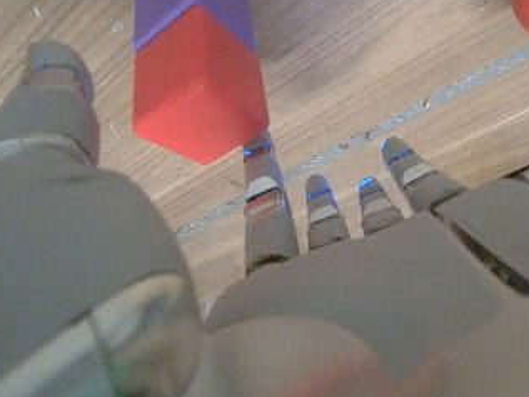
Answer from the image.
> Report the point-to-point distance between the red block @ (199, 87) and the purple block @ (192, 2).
About 0.040 meters
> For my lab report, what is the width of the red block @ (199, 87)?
About 0.056 meters
